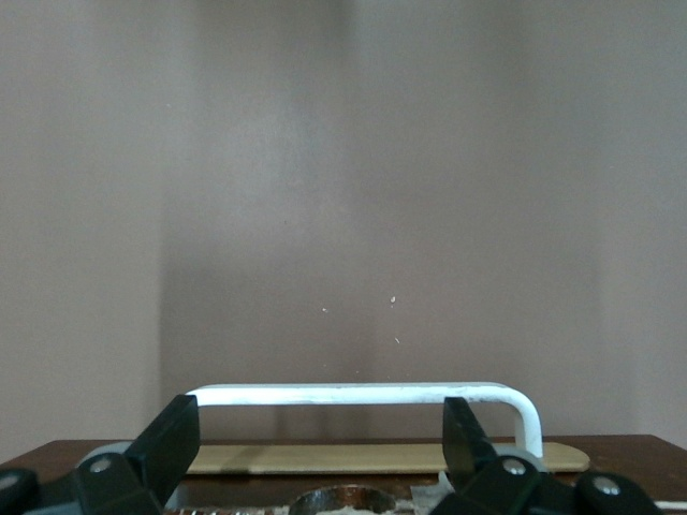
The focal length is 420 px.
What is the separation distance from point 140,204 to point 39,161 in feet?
0.30

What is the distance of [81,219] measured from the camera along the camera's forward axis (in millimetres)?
335

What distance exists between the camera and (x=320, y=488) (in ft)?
0.54

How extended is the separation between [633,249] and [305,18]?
1.069ft

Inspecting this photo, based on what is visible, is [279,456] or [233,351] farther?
[233,351]

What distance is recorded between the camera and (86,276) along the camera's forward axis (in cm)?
33.4

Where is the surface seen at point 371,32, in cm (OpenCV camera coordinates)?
(2.0, -18.8, 33.8)

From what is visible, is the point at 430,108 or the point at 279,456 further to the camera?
the point at 430,108

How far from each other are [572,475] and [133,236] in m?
0.33

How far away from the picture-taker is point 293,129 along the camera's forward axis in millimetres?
336

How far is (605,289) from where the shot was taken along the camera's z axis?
0.33 m

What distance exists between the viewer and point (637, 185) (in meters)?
0.33

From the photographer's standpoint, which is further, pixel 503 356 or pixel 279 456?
pixel 503 356

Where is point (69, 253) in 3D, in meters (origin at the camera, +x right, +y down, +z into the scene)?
(-0.225, -0.007, 0.334)

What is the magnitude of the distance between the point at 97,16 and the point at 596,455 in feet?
1.53

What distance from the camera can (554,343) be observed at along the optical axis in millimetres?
329

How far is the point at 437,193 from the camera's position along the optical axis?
33.4 cm

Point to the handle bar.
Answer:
[355,395]
